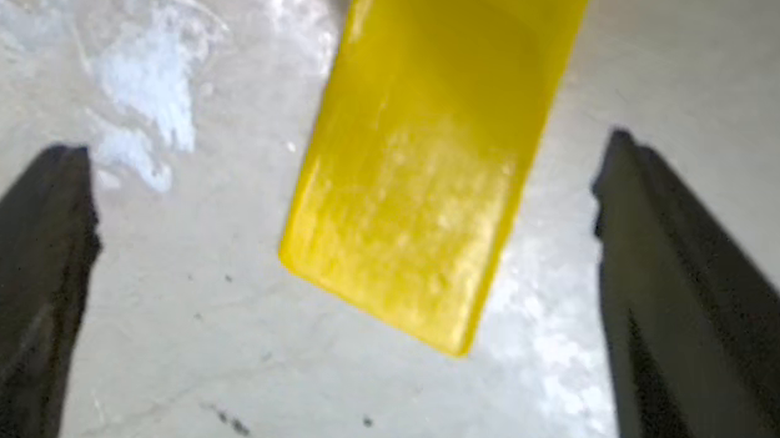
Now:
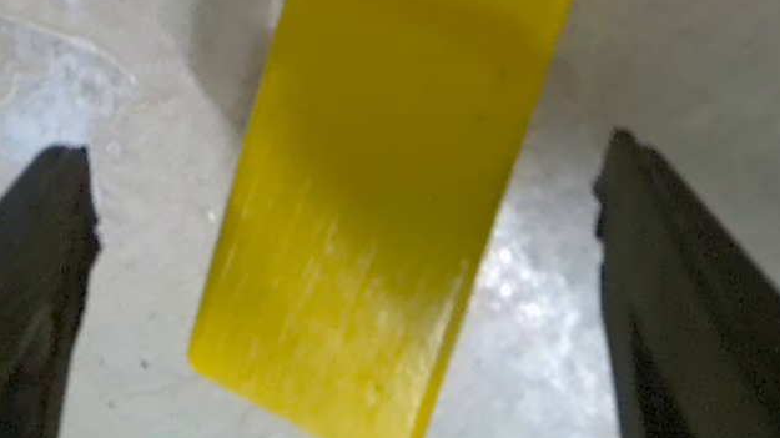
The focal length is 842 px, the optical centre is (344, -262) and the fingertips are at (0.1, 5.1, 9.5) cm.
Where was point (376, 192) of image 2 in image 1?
[437, 116]
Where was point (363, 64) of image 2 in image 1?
[429, 7]
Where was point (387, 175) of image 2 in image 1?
[448, 99]
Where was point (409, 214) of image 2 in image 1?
[467, 130]
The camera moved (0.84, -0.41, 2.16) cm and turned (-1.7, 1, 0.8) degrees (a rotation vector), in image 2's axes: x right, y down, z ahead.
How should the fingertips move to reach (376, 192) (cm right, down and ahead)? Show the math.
In image 1: (437, 116)
Lens distortion: small
Without the rotation = (437, 116) rotated by (1.7, -1, -0.8) degrees = (426, 85)
Shift in y = 85 - 192 = -107 px
Pixels from centre = 85 - (-262) = 347 px
Depth = (focal length · move down - pixels from centre · move ahead) / shift = (842 · (-0.41) - 347 · 2.16) / (-107) = (-345.22 - 749.52) / (-107) = -1094.74 / (-107) = 10.2 cm
Right of the camera ≈ 0.4 cm
Down from the camera ≈ 5.1 cm
Offset = (right, down, depth) - fingertips = (0.4, 5.1, 10.2) - (0.1, 5.1, 9.5) = (0.3, 0.0, 0.7) cm
Between the fingers? maybe
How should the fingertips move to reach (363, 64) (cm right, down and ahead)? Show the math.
In image 1: (429, 7)
Lens distortion: small
Without the rotation = (429, 7) rotated by (1.7, -1, -0.8) degrees = (417, -22)
Shift in y = -22 - 64 = -86 px
Pixels from centre = -22 - (-262) = 240 px
Depth = (focal length · move down - pixels from centre · move ahead) / shift = (842 · (-0.41) - 240 · 2.16) / (-86) = (-345.22 - 518.4) / (-86) = -863.62 / (-86) = 10.0 cm
Right of the camera ≈ 0.2 cm
Down from the camera ≈ 3.6 cm
Offset = (right, down, depth) - fingertips = (0.2, 3.6, 10.0) - (0.1, 5.1, 9.5) = (0.1, -1.5, 0.5) cm
Between the fingers? maybe
